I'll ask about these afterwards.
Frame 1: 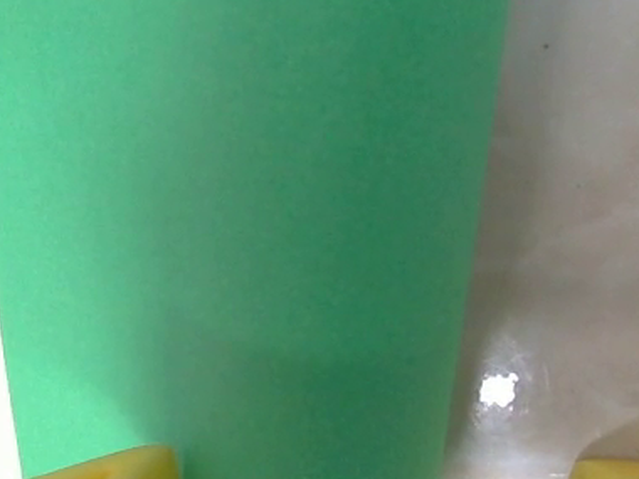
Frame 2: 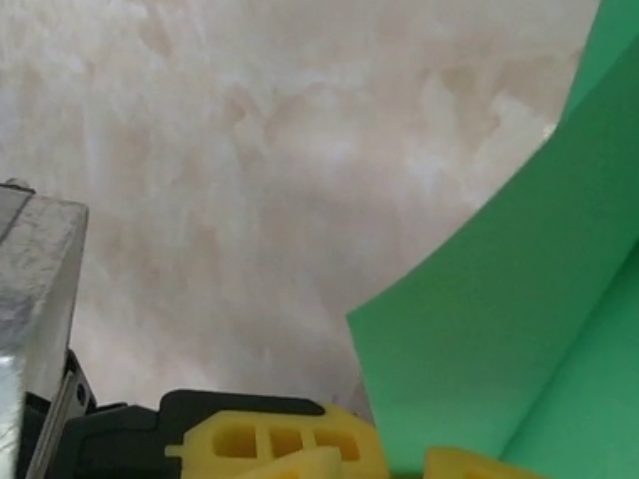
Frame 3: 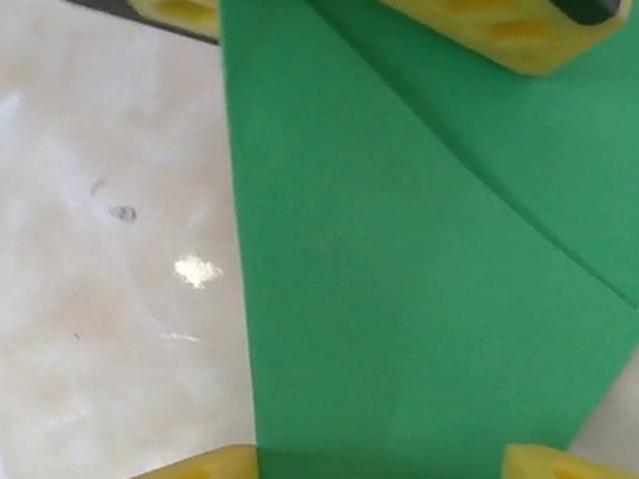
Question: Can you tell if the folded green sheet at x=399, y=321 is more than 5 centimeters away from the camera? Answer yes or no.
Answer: Yes

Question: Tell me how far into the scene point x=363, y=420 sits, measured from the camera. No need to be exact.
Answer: 11 centimeters from the camera.

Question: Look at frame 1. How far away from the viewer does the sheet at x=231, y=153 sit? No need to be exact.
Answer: I'd estimate 8 centimeters.

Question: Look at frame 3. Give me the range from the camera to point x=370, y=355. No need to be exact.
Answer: 11 centimeters or so.

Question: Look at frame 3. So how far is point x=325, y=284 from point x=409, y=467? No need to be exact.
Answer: Around 3 centimeters, point to point.

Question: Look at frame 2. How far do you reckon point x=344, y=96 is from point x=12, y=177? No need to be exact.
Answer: The distance is about 29 centimeters.

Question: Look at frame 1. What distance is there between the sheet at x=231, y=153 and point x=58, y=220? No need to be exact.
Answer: They're about 3 centimeters apart.

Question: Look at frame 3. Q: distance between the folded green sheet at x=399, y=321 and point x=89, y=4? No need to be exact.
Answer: They're about 6 centimeters apart.

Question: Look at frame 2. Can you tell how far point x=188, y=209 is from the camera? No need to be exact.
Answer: I'd estimate 26 centimeters.

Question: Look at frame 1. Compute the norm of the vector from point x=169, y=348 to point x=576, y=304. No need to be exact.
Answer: Somewhere around 5 centimeters.

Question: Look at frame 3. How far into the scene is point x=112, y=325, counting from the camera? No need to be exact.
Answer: It's about 14 centimeters away.

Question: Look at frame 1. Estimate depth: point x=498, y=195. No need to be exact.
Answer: Maybe 8 centimeters.

